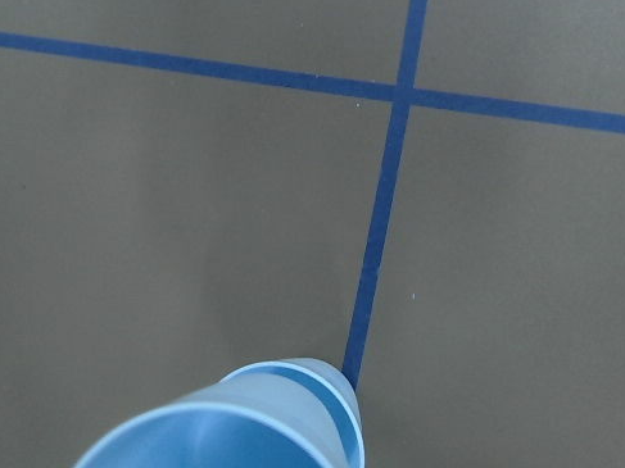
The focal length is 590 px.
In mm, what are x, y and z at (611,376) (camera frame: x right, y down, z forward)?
(156, 74, 314)

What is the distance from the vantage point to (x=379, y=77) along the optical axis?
342 mm

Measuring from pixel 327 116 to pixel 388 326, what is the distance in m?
0.13

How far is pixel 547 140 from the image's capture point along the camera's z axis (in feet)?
1.06

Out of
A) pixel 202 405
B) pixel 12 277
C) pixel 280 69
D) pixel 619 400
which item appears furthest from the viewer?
pixel 12 277

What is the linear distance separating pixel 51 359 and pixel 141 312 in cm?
6.6

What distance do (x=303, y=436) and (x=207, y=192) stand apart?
0.683ft

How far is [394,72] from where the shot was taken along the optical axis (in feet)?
1.12

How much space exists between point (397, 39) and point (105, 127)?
0.19 metres

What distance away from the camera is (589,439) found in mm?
315

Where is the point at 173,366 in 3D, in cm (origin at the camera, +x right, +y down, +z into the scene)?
(-8.2, 7.9, 35.4)

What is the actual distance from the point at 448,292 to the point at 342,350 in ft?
0.22

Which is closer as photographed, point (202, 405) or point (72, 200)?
point (202, 405)

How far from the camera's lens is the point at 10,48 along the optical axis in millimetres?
384

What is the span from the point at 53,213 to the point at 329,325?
18.9cm

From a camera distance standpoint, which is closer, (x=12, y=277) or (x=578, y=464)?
(x=578, y=464)

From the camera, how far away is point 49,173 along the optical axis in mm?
375

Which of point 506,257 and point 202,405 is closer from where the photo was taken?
point 202,405

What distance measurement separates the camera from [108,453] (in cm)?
18.9

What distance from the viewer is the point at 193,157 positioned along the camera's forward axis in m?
0.36

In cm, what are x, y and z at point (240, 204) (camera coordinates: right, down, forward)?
(-4.3, -1.8, 35.2)

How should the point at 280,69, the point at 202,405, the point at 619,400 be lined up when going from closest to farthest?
the point at 202,405, the point at 619,400, the point at 280,69

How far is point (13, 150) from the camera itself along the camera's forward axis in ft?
1.25
